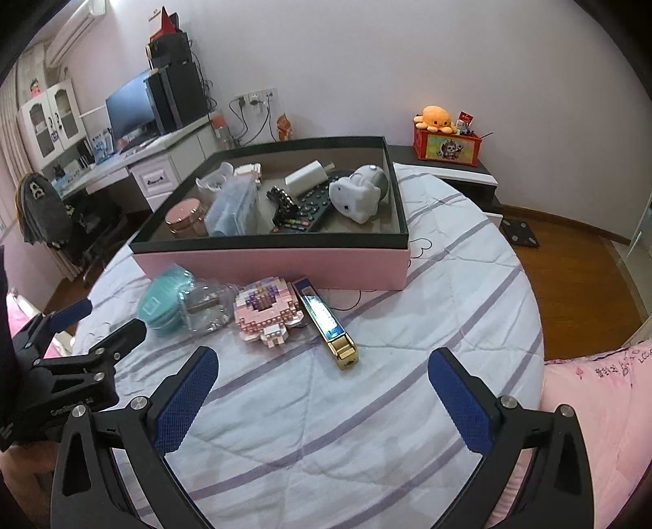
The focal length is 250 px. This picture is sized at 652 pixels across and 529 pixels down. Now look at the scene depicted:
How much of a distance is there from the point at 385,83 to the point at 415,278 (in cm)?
127.9

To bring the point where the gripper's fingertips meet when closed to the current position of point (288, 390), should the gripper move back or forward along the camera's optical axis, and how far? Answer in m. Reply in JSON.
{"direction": "forward", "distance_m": 0.032}

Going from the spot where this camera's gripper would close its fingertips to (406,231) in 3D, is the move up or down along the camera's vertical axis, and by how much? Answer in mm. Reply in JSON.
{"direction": "up", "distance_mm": 70}

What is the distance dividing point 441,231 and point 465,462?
0.223 metres

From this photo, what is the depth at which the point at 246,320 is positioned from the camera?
0.180 metres

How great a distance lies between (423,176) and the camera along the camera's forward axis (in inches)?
13.06

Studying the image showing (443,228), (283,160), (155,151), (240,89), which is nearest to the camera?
(443,228)

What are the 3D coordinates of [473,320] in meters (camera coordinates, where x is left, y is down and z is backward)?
(-0.123, 0.033, -0.175)

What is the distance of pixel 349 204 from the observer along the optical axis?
25.2cm

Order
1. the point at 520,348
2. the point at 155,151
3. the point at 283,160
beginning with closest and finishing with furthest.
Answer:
the point at 520,348 < the point at 283,160 < the point at 155,151

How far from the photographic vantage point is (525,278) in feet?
0.647

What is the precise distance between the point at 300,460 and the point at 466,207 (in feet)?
1.057

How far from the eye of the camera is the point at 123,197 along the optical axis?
173.1 centimetres

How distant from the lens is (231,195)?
0.229m

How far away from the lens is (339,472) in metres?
0.118

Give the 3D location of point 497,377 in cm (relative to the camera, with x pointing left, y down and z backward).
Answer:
(-12.8, 7.2, -14.0)

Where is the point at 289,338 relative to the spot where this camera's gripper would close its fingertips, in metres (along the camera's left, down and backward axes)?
(0.026, 0.009, -0.061)

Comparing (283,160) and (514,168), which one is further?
(514,168)

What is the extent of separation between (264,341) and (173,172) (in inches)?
44.66

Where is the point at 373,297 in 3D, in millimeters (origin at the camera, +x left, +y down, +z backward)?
(-43, 15, -205)

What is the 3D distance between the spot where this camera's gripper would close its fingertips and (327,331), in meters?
0.041

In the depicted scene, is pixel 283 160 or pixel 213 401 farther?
pixel 283 160

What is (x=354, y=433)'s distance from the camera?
13.5 centimetres

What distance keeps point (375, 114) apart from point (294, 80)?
0.472 metres

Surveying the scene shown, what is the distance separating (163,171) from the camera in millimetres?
932

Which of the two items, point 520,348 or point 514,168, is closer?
point 520,348
